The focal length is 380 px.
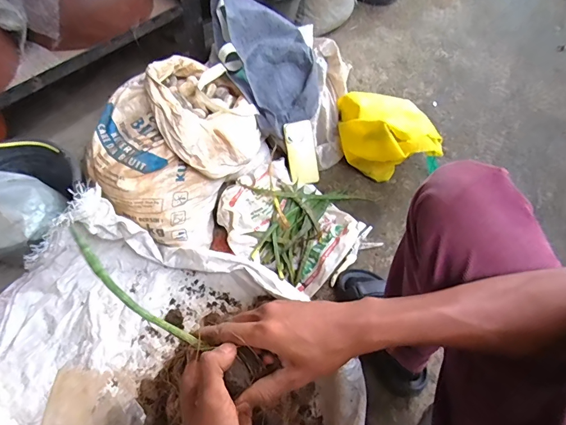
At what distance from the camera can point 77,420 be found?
650 millimetres

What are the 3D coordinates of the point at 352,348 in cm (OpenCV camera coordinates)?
(6.0, 11.8, 32.9)

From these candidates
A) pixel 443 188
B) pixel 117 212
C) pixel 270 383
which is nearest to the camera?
pixel 270 383

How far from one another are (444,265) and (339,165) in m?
0.666

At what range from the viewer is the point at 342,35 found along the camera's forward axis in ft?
4.325

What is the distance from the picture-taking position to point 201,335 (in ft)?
1.137

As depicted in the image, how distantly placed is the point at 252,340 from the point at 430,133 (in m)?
0.740

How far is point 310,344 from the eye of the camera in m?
0.326

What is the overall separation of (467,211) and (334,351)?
19.0cm

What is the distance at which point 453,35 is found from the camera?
1360 mm

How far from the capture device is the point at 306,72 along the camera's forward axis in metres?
0.990

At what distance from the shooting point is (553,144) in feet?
3.518

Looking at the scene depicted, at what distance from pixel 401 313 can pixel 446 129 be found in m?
0.973

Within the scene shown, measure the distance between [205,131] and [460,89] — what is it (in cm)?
89.7

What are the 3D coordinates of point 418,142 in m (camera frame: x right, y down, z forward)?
(0.302, -0.157, 0.860)

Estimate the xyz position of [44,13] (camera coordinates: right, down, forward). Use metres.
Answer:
(-0.466, -0.386, 0.713)

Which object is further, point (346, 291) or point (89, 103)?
point (89, 103)

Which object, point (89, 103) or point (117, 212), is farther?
point (89, 103)

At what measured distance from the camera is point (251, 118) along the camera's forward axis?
884 millimetres

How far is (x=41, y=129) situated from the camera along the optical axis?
3.371 feet

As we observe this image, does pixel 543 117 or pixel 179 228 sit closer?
pixel 179 228

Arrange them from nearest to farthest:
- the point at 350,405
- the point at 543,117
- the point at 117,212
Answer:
the point at 350,405, the point at 117,212, the point at 543,117

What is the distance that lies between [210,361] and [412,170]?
0.882 m
